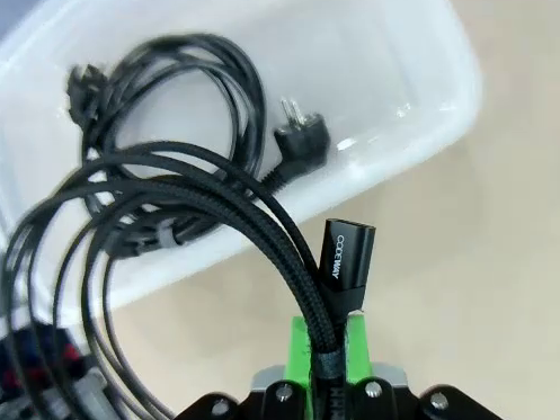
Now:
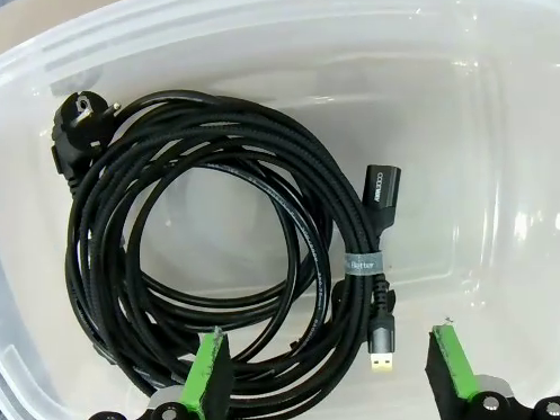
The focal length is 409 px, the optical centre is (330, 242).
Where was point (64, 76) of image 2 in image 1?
[68, 45]
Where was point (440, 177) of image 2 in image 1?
[334, 38]
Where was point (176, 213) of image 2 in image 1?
[160, 135]
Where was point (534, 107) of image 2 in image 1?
out of view
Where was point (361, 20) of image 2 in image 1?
out of view
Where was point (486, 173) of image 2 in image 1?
[365, 20]
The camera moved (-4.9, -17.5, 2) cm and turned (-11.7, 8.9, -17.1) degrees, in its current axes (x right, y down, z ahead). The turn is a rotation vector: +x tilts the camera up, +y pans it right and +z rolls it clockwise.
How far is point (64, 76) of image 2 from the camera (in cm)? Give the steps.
Match in image 1: (68, 45)
Lens distortion: too large to triangulate
Estimated depth ≈ 15.4 cm
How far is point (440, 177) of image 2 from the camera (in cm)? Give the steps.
Match in image 1: (334, 38)
Lens distortion: too large to triangulate
Estimated depth ≈ 23.6 cm
